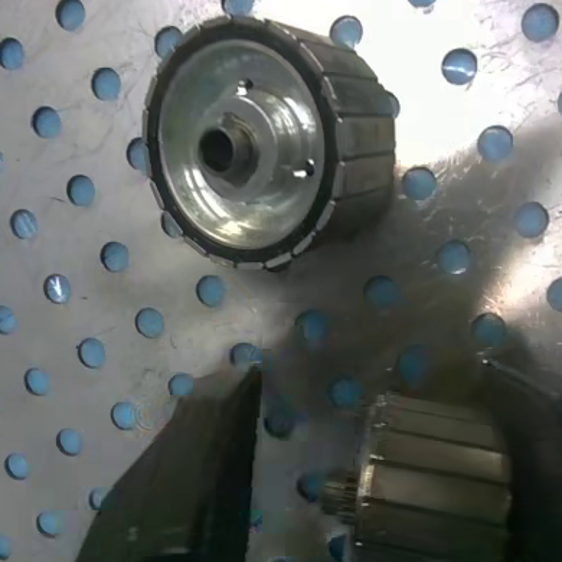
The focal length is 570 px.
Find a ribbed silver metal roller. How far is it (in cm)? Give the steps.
Location: (271, 123)
Opposite edges: (269, 20), (269, 268)
Span in pixels = 268 - 20 = 248 px
Physical span ≈ 3.5 cm
Distance from the camera = focal length * physical span / span in pixels = 570 * 3.5 / 248 = 8.0 cm
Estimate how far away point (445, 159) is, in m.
0.10
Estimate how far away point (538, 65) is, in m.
0.10
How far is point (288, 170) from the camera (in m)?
0.08
